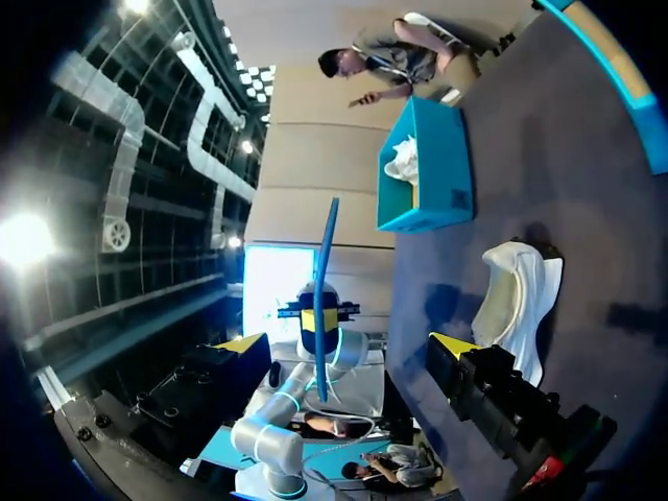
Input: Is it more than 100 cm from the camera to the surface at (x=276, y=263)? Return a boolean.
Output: true
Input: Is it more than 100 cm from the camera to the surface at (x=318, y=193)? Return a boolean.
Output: true
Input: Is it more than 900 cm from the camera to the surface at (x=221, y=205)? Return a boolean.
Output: false
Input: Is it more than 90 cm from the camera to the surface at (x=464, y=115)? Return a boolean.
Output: false
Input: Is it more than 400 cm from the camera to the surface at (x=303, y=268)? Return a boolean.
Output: false
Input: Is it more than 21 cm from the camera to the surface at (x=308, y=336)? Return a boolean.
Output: true
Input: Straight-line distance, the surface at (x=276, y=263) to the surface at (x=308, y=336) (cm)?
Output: 165 cm
